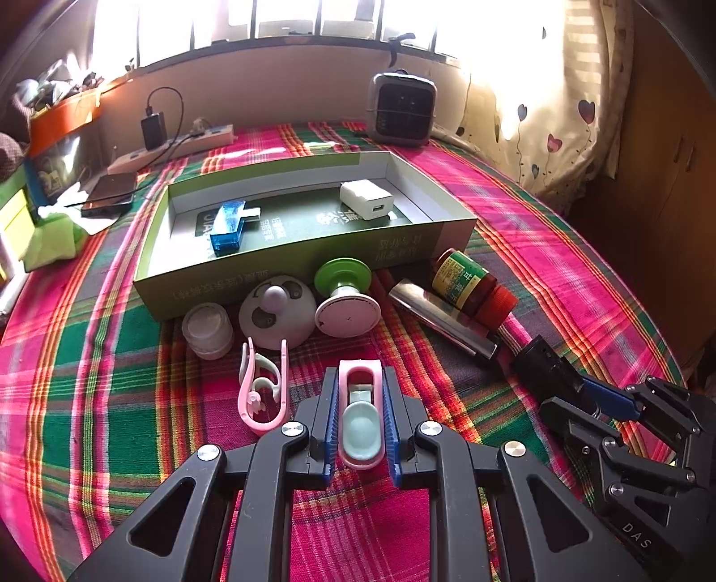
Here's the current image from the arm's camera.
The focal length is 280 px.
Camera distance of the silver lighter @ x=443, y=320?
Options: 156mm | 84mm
156mm
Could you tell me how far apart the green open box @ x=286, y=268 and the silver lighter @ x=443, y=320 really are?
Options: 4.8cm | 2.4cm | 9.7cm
9.7cm
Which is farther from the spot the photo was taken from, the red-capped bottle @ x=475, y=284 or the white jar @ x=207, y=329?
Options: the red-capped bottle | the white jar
the red-capped bottle
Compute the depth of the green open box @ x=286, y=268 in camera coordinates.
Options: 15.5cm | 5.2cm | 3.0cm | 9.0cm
15.5cm
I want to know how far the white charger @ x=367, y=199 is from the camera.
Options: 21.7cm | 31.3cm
21.7cm
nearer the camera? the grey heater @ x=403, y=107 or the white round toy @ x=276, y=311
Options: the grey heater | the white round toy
the white round toy
